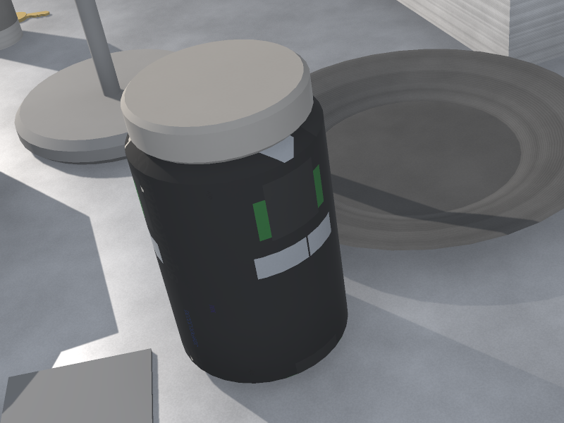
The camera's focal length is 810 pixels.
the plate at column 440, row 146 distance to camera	46.3cm.
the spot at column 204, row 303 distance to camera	31.5cm.
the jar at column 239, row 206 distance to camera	28.4cm.
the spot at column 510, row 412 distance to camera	31.5cm.
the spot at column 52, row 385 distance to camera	35.8cm.
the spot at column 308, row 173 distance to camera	29.3cm.
